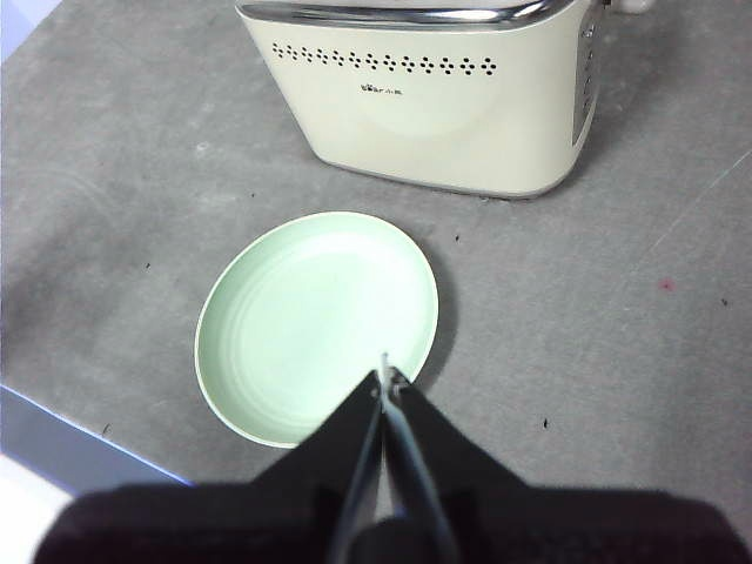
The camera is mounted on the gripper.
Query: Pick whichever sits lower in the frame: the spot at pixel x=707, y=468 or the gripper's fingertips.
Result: The spot at pixel x=707, y=468.
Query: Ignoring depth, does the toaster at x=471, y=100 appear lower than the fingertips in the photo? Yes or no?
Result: No.
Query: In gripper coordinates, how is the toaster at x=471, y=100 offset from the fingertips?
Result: Right 5.7 centimeters, up 5.7 centimeters, forward 25.3 centimeters.
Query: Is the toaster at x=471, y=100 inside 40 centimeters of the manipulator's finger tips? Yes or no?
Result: Yes.
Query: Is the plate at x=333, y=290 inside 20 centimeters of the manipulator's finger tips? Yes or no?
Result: No.
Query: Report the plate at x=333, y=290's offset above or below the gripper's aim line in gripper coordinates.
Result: Down 9.5 centimeters.
